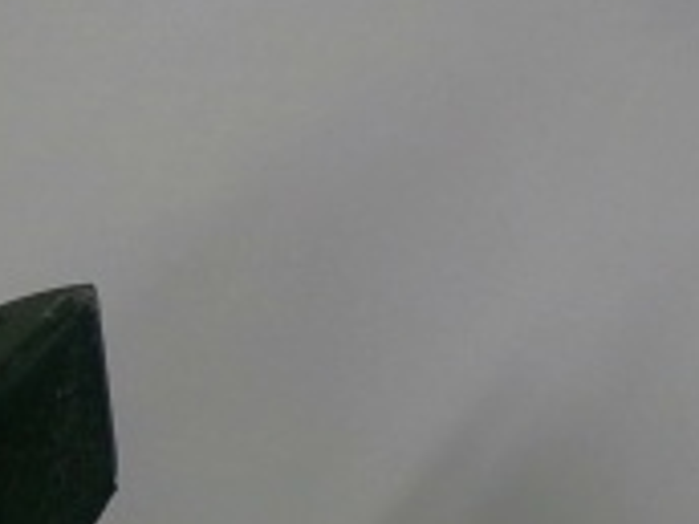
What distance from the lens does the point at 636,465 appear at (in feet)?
0.475

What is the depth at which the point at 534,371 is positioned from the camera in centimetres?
15.8

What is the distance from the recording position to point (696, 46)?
0.195 m

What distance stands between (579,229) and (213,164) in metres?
0.081

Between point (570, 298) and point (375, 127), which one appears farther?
point (375, 127)

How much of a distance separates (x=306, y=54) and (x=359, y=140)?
0.104ft

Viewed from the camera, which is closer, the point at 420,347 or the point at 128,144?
the point at 420,347

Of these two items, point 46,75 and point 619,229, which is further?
point 46,75

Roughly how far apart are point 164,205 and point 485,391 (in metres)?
0.082

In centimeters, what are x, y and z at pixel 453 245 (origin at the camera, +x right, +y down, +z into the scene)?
(2.1, -0.3, 17.6)

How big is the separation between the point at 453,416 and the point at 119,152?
101 mm

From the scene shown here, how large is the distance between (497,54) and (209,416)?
4.14 inches

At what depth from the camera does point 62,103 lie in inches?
8.57

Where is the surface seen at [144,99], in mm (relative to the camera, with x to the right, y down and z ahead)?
(-48, -39, 214)

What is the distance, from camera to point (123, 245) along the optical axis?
0.623ft

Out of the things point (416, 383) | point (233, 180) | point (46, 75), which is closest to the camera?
point (416, 383)

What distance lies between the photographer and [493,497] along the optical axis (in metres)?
0.146

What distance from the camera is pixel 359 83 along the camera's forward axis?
205 millimetres

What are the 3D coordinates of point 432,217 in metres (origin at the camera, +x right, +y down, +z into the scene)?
(0.017, -0.009, 0.181)

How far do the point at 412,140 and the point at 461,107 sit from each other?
0.014m

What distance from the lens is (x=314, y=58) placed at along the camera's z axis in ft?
0.697

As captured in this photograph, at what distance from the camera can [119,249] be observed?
0.190 m

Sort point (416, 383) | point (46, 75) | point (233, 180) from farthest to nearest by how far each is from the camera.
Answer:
point (46, 75) → point (233, 180) → point (416, 383)
